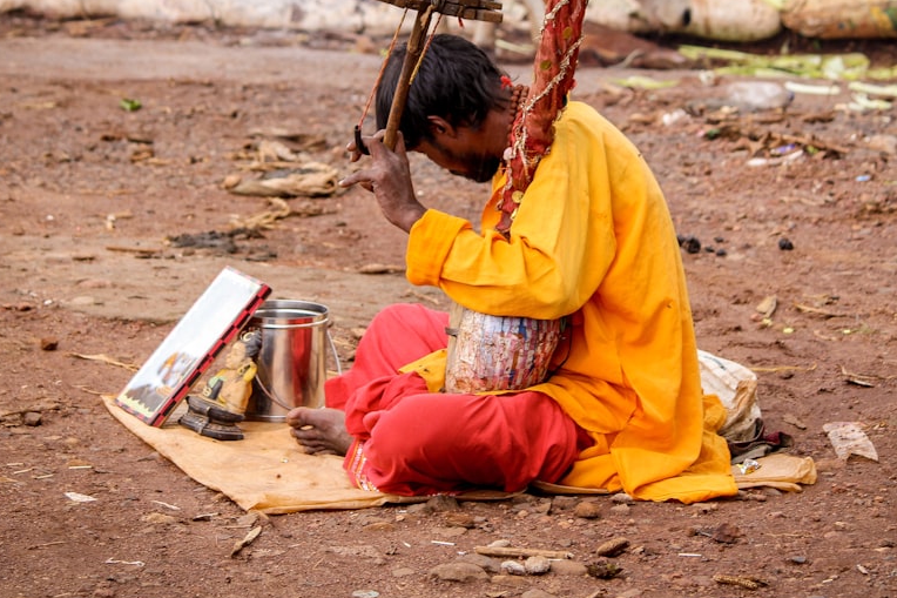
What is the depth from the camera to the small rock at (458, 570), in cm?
511.3
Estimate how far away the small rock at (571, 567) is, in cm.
518.7
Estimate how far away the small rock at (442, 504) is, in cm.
587.9
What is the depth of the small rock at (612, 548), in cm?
532.0
